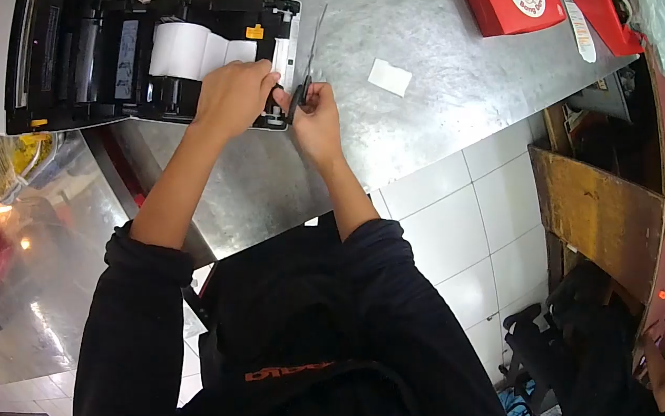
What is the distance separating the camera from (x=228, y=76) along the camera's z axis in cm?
30.7

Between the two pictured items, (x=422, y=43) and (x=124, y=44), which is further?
(x=422, y=43)

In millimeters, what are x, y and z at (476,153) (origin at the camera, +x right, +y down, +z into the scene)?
(618, -226, 1265)

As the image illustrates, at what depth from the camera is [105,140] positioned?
1.387 feet

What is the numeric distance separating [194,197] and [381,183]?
0.991 ft

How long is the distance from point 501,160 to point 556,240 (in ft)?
1.70

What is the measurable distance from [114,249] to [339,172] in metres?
0.26

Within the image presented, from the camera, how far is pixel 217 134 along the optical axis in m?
0.30

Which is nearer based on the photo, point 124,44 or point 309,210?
point 124,44

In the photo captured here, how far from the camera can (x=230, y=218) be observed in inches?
19.38

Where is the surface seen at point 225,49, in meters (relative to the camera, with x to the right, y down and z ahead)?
(-0.128, -0.200, 0.355)

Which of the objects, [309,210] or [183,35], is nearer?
[183,35]

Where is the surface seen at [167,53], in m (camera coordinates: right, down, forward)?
(-0.177, -0.175, 0.296)

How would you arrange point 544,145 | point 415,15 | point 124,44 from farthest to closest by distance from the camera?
point 544,145, point 415,15, point 124,44

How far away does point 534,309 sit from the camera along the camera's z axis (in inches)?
61.62

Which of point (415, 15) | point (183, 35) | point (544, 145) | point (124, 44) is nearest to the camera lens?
point (183, 35)

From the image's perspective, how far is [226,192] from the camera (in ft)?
1.57

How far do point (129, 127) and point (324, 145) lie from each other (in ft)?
1.04

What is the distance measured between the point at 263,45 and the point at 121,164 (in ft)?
0.99

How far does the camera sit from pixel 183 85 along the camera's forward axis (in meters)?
0.33

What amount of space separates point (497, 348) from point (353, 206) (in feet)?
6.19

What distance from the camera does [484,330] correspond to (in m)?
1.64

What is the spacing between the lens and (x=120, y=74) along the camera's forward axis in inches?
13.39
